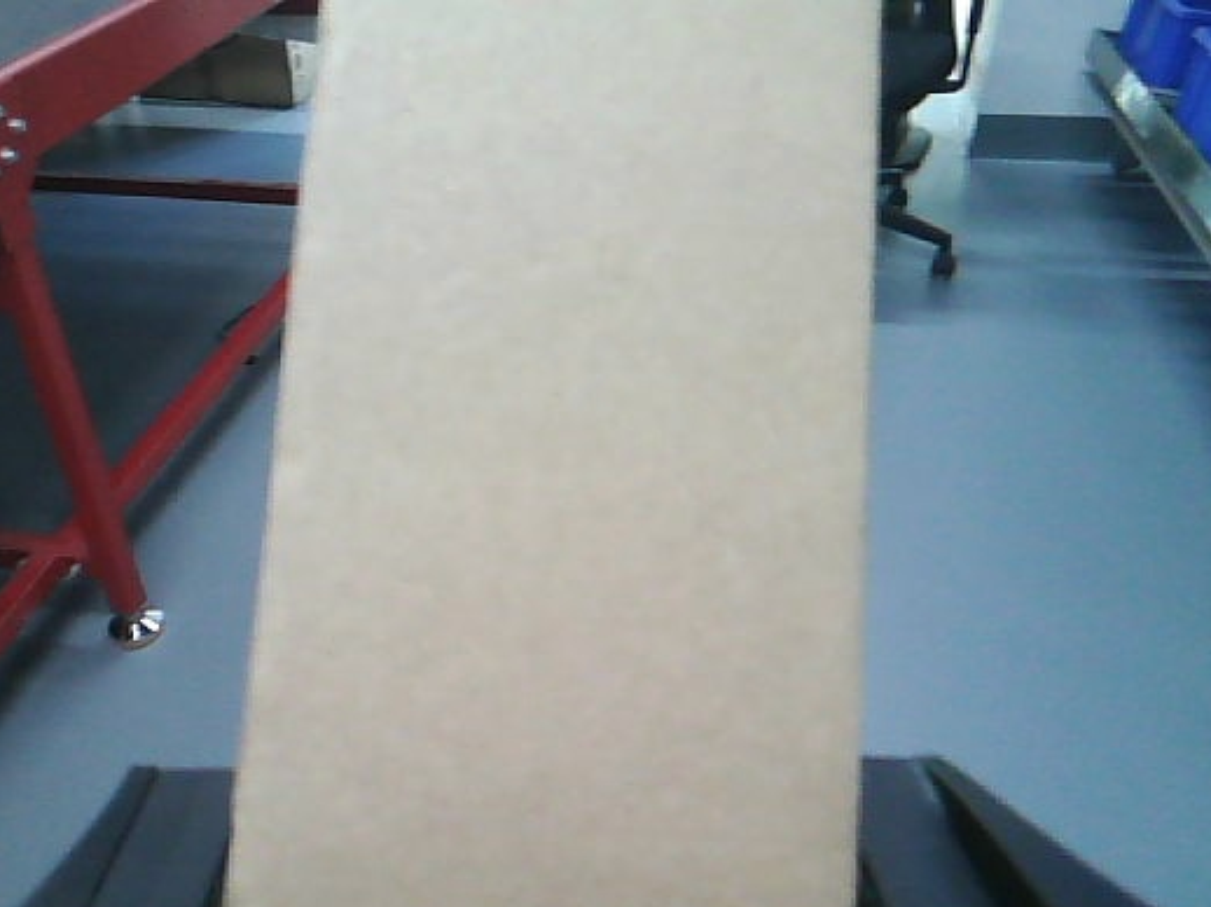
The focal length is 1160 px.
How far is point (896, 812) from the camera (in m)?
0.095
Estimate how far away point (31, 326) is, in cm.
135.8
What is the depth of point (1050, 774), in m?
1.423
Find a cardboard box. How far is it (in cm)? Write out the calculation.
Location: (557, 538)
Opposite edges: (265, 552), (863, 570)
Size in pixels = √((863 - 265)² + (570 - 552)²) = 598 px
Physical size ≈ 4.6 cm
Distance = focal length × physical size / size in pixels = 1160 × 4.6 / 598 = 8.9 cm
